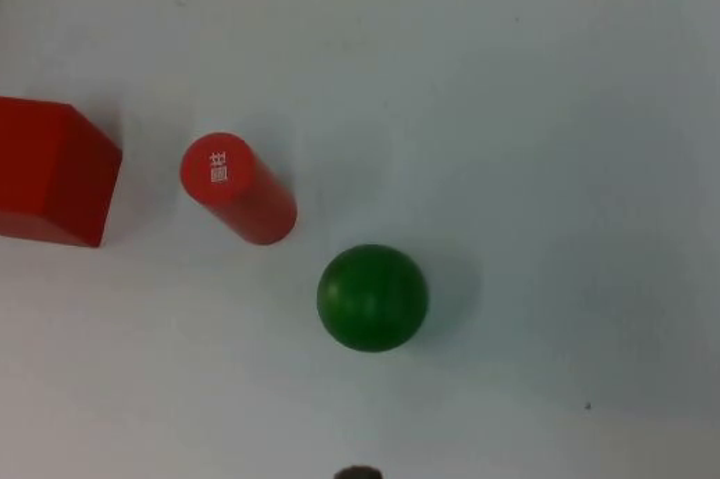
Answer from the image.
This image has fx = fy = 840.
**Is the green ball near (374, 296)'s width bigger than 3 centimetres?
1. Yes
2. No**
1

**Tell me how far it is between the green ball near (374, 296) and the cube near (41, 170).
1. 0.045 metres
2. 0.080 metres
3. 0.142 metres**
3

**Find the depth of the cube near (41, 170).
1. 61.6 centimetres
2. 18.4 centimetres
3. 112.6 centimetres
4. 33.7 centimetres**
4

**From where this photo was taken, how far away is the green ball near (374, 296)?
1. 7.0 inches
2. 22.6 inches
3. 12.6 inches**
3

